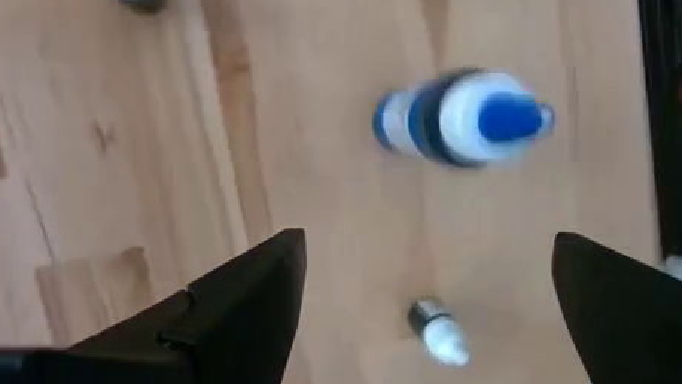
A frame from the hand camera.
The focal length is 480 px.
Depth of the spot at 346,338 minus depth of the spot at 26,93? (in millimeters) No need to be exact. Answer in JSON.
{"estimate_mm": 34}
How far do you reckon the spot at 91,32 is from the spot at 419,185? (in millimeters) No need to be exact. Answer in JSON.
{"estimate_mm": 157}
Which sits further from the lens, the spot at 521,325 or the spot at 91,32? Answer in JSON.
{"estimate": "spot at 521,325"}
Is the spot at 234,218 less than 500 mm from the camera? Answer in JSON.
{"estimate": true}
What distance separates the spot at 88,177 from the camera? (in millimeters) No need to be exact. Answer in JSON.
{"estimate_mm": 215}
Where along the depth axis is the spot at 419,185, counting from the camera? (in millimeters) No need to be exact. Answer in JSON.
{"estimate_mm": 237}
